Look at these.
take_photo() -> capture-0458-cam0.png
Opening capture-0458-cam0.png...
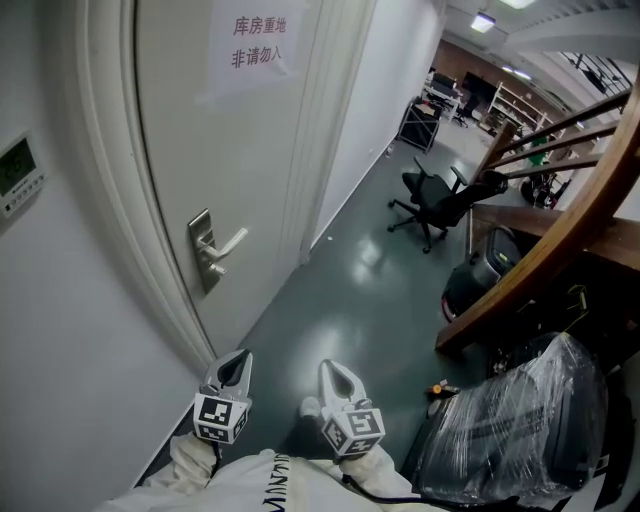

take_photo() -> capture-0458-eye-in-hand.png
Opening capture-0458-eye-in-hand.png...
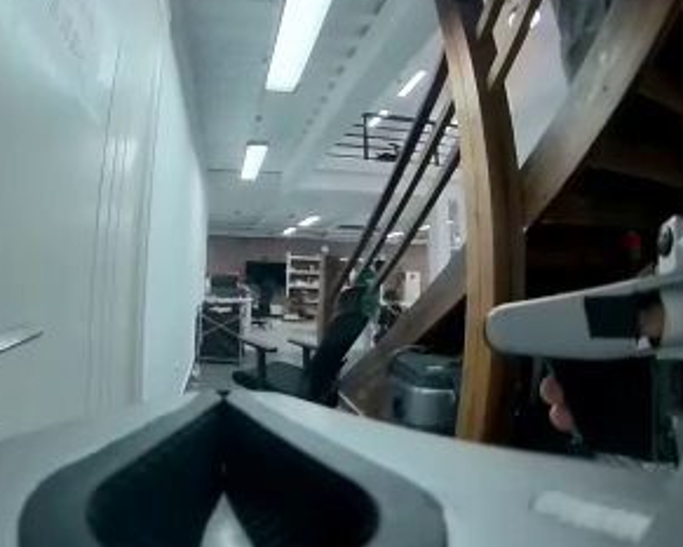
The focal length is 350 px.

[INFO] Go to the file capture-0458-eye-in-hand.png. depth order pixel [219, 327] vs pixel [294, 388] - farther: Pixel [219, 327]
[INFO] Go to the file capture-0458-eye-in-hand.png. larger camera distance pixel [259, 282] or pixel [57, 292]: Pixel [259, 282]
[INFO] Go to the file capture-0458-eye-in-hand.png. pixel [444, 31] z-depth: 1.32 m
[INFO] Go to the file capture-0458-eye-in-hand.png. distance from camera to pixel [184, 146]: 1.85 m
